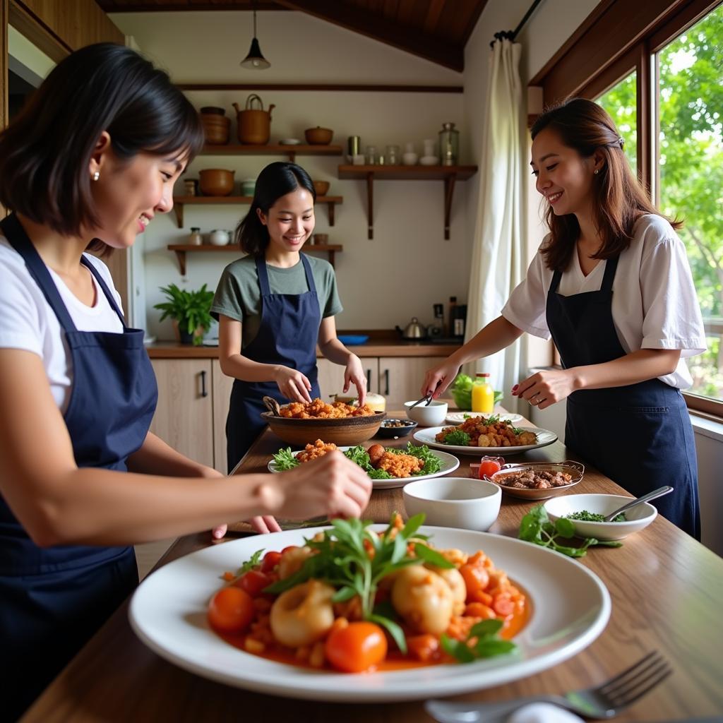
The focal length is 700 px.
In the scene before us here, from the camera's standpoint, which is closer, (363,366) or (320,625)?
(320,625)

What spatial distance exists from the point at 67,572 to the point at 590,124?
1.62m

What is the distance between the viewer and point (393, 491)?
1.40 metres

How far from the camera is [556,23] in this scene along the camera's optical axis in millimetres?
3365

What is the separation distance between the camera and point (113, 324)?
1227 millimetres

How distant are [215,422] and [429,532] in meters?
3.68

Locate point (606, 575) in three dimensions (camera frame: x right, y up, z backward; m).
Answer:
(0.33, -0.29, -0.96)

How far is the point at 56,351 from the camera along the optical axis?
40.4 inches

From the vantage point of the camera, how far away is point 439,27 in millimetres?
4820

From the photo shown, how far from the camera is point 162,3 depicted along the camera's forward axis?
16.1 feet

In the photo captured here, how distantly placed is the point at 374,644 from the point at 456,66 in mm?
5073

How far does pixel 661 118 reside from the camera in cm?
282

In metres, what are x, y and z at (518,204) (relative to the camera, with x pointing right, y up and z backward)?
(0.90, 0.90, -4.01)

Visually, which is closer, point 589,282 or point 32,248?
point 32,248

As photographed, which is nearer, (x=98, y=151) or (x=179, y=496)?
(x=179, y=496)

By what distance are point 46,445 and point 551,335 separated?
162cm

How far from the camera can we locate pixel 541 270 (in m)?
2.11

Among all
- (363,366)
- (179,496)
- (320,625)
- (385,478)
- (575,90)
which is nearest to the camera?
(320,625)

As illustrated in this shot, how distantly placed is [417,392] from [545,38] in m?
2.20

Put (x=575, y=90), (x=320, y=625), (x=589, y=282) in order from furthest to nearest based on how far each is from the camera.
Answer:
(x=575, y=90)
(x=589, y=282)
(x=320, y=625)

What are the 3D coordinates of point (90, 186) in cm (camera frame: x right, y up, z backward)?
(-40, 26, -104)

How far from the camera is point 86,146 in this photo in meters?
0.99

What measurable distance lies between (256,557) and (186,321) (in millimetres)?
3980
